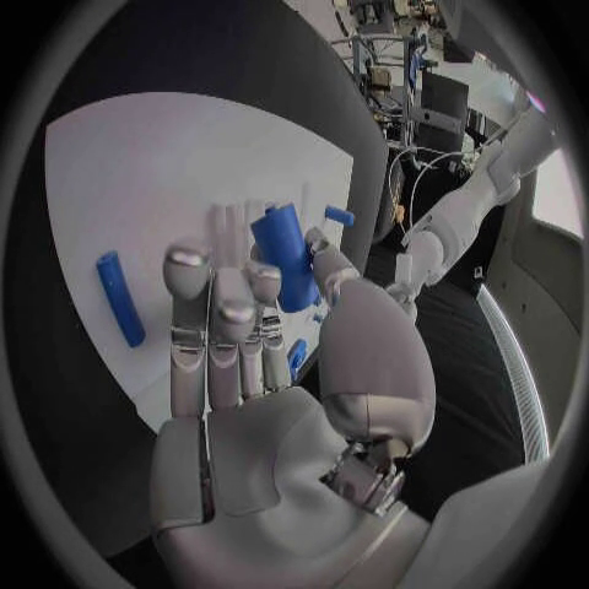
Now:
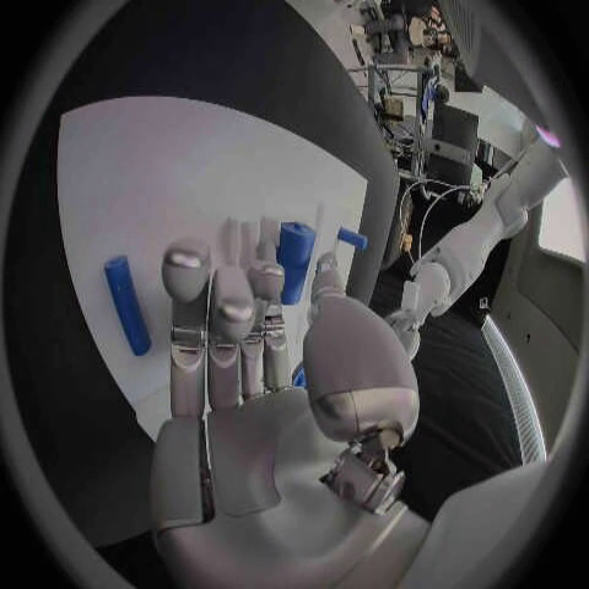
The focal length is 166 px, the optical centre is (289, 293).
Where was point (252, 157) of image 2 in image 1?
[233, 143]
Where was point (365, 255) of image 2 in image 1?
[353, 231]
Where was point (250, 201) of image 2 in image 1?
[234, 186]
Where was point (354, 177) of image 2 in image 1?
[339, 154]
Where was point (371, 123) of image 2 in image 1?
[356, 98]
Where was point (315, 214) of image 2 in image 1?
[301, 193]
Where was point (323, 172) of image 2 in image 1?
[307, 150]
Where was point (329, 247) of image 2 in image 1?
[316, 224]
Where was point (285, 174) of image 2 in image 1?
[267, 156]
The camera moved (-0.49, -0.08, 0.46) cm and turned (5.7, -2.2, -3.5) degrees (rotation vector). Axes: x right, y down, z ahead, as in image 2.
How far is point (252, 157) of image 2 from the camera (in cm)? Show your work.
In image 1: (233, 143)
Lens distortion: too large to triangulate
Depth by eye: about 11.1 cm
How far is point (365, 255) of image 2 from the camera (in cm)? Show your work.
In image 1: (353, 231)
Lens distortion: too large to triangulate
Depth by eye: about 41.9 cm
